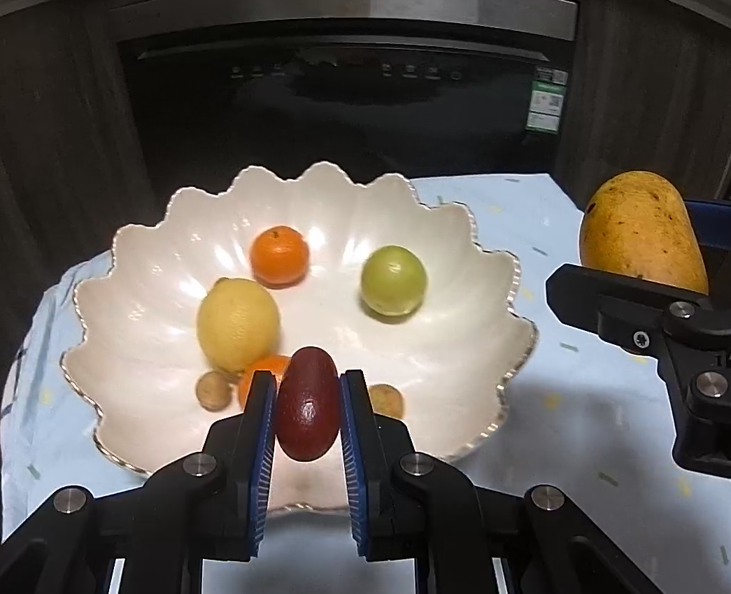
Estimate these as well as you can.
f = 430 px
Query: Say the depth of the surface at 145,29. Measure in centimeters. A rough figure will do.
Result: About 42 cm.
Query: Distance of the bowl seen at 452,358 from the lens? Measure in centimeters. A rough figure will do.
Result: About 28 cm.
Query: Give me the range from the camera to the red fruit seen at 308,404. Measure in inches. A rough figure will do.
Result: About 4 in.
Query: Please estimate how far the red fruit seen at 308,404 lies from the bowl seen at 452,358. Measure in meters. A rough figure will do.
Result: About 0.18 m.
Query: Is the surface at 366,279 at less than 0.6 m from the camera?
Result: Yes.
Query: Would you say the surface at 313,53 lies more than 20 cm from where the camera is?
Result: Yes.
